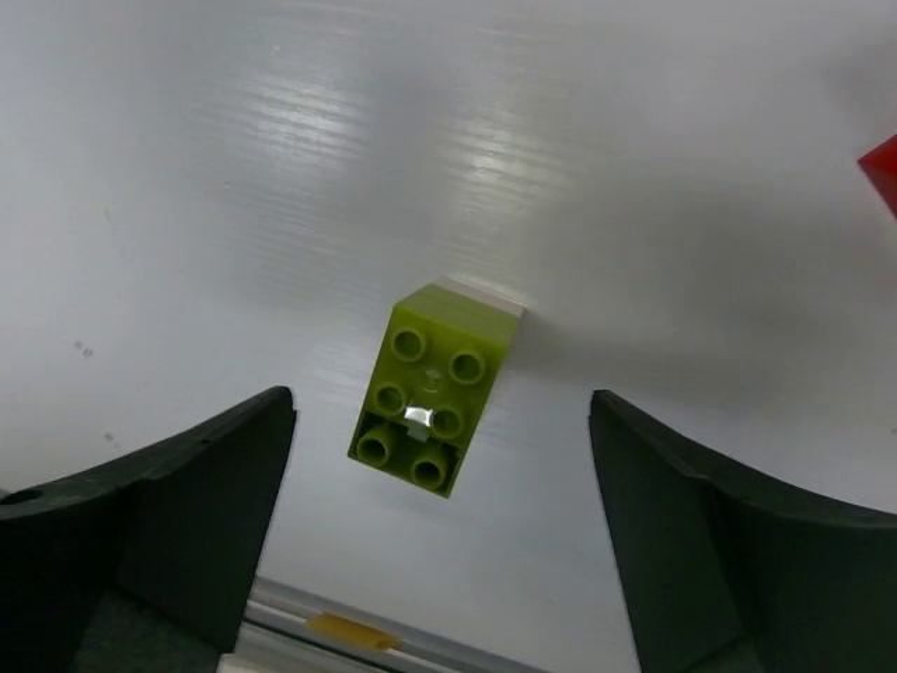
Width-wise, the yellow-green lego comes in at 3.1 cm.
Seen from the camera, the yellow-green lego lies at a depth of 14.5 cm.
